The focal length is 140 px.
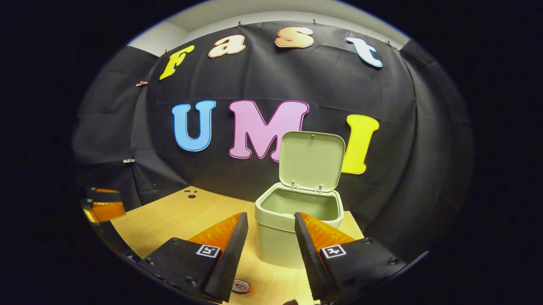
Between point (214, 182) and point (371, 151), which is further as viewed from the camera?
point (214, 182)

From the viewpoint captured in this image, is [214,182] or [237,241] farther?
[214,182]

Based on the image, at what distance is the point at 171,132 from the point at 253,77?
1.926ft

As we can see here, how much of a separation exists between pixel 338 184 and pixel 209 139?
0.69 m

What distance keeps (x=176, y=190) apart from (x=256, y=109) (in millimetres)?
839

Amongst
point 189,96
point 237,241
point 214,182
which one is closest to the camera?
point 237,241

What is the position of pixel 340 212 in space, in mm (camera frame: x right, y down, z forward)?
(153, 139, 252)

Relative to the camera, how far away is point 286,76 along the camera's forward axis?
0.49 metres

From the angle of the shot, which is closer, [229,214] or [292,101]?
[292,101]

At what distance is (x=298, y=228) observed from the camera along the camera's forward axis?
0.11 m

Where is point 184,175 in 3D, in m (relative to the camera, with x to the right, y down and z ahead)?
(-0.582, 0.138, 0.770)

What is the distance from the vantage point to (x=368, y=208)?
0.58m

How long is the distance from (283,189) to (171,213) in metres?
0.60

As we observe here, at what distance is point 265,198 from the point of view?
0.34 m

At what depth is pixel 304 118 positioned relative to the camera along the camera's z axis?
0.53m

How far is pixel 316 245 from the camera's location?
76 mm

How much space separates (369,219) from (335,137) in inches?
27.31

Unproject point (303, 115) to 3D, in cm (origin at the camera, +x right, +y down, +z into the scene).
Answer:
(13.2, -19.4, 52.5)

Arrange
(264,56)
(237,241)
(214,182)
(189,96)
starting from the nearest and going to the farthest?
(237,241) → (264,56) → (189,96) → (214,182)

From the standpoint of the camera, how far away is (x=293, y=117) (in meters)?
0.54

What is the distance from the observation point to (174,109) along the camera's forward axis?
0.58 m

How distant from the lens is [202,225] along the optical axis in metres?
0.48

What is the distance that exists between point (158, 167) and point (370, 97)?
1330 mm
